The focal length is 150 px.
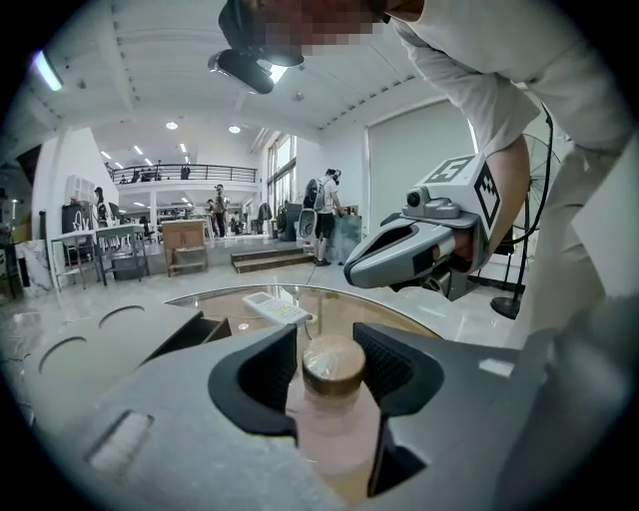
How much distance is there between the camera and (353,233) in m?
2.472

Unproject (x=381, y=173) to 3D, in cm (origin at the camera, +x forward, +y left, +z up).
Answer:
(235.7, -105.7, 137.8)

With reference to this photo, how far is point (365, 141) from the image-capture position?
2392 mm

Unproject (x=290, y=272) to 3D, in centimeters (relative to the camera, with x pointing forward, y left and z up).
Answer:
(202.5, 42.8, -28.9)

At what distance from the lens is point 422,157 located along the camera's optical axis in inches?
69.68

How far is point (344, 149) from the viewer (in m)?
2.663

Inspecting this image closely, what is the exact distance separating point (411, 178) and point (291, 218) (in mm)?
2474

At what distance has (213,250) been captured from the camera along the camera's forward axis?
7.346 feet

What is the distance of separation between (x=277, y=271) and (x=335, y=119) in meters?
3.243

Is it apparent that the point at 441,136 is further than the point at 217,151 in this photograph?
No

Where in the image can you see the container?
[334, 403]

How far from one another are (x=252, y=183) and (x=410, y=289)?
8.375 m

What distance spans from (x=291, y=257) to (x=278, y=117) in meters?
2.800

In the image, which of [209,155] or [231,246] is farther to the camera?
[209,155]

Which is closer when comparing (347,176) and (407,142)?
(407,142)

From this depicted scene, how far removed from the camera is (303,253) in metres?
2.827

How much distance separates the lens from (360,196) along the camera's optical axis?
8.366 ft

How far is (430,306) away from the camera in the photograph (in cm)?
104.3
